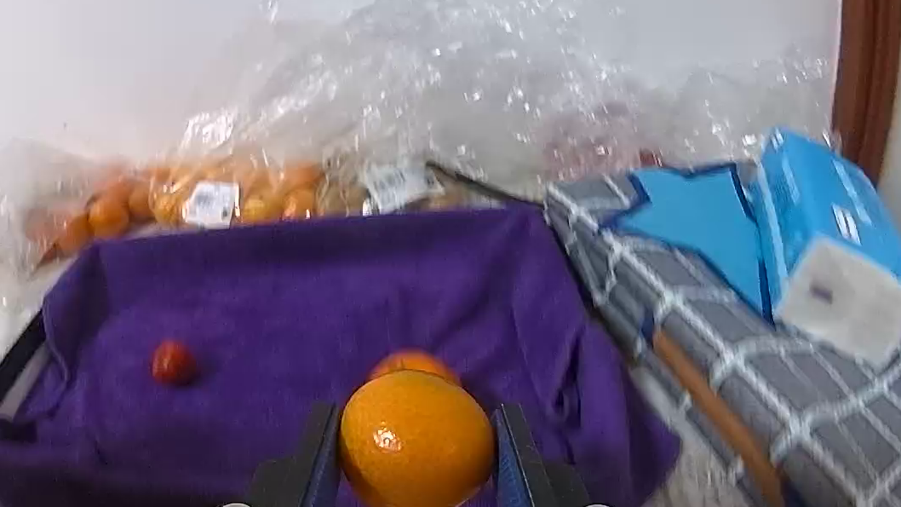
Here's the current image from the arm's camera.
| farther object (the orange located at (418, 448) | the grey checked cloth located at (854, 444)) | the grey checked cloth |
| the purple towel located at (286, 313) camera range | 12 inches |
